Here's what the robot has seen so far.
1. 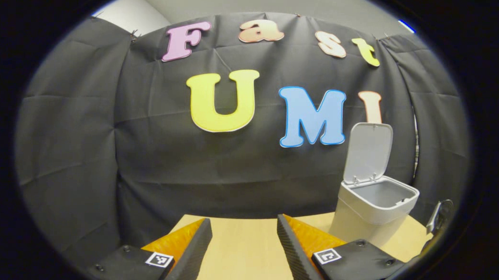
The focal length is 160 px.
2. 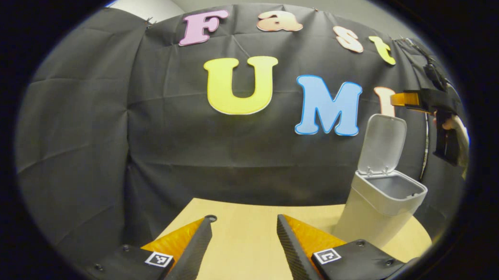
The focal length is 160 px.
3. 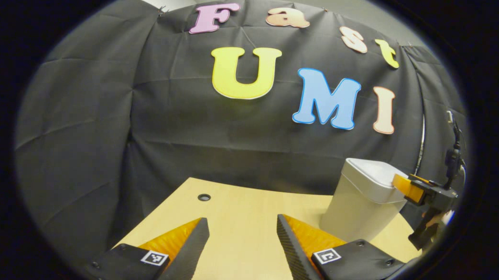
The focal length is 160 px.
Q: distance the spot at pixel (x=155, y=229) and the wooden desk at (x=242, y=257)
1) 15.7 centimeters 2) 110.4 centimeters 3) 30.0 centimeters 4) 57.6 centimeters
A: 3)
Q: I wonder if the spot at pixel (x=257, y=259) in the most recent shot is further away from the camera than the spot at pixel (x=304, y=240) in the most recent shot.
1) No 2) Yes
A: 2)
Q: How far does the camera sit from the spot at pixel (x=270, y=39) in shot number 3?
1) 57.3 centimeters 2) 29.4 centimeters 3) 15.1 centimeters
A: 1)
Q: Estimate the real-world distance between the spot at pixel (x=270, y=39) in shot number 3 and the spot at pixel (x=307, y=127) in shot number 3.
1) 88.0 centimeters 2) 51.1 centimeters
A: 2)
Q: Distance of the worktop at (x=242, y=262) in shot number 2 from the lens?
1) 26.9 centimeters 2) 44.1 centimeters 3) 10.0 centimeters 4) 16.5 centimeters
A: 1)
